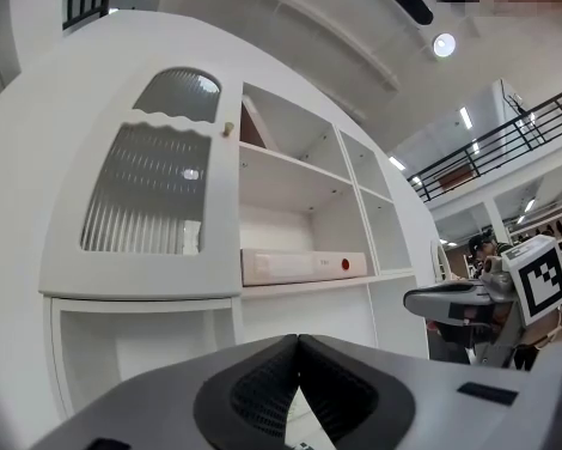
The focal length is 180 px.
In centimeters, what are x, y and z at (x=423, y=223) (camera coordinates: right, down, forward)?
(153.5, -5.5, 161.0)

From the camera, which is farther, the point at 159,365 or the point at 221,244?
the point at 159,365

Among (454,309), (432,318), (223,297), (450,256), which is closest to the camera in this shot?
(454,309)

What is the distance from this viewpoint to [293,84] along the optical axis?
1200 millimetres

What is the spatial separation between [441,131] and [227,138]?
651.1cm

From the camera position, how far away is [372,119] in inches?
177.04

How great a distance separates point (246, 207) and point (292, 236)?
18.5cm

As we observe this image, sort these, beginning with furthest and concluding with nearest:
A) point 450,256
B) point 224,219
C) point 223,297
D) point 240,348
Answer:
point 450,256 > point 224,219 > point 223,297 > point 240,348

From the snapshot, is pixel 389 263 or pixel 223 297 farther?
pixel 389 263

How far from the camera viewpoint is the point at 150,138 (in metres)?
0.276

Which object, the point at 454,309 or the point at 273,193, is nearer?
the point at 454,309

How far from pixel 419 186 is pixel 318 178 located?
6094mm

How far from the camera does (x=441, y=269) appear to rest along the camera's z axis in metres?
1.348

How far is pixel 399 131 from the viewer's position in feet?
13.682

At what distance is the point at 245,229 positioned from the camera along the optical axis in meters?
0.558

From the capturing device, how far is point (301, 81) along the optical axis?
132.6 centimetres

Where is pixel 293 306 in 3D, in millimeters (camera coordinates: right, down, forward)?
(37, 261, 537)

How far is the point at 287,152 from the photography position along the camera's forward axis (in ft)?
2.568

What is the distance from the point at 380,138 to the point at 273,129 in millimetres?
5284

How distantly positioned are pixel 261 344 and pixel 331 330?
1.977ft

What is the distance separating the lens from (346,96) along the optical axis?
396.9cm

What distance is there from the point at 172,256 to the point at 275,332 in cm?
38.9

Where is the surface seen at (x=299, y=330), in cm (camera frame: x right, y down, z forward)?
(5.4, 33.5, 50.9)
